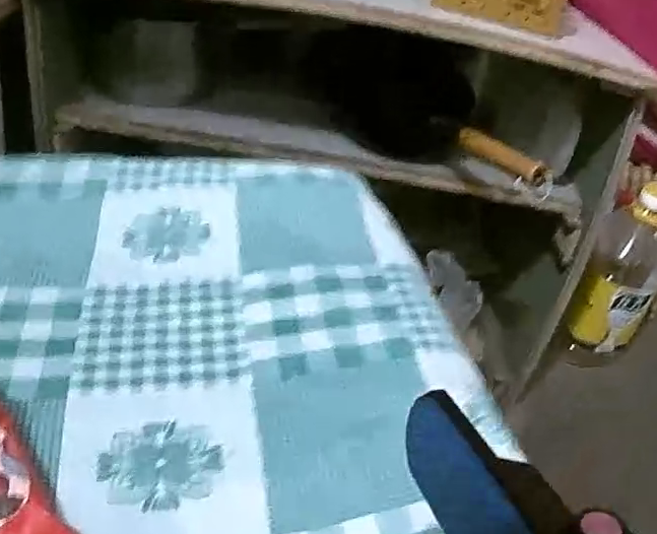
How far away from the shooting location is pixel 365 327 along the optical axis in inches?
12.12

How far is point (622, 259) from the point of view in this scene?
0.985m

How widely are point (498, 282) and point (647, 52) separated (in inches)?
19.20

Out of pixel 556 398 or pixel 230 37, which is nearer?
pixel 230 37

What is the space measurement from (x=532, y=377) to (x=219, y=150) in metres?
0.657

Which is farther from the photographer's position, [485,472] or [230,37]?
[230,37]

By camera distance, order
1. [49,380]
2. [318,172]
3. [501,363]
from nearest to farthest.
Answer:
[49,380], [318,172], [501,363]

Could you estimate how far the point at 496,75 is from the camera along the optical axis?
32.03 inches

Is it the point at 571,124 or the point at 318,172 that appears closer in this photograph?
the point at 318,172

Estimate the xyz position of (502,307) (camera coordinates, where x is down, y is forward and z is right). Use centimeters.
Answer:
(6.6, 98.4, 28.3)

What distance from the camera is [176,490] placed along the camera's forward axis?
8.66 inches

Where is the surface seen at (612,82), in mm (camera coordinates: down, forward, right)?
(-196, 652, 342)

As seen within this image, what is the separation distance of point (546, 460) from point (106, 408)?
0.826 metres

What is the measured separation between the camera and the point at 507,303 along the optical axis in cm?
96.7

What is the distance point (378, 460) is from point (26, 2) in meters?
0.623

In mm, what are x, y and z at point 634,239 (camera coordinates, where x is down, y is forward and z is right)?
(-34, 974, 528)

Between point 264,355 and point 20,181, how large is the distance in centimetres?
18.5

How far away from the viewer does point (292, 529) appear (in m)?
0.218

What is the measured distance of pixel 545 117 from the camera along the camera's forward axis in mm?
754

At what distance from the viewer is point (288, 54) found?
0.932m

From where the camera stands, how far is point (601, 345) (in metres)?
1.048

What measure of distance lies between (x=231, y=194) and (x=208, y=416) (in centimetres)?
16.2

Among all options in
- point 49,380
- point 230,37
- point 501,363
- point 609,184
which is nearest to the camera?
point 49,380
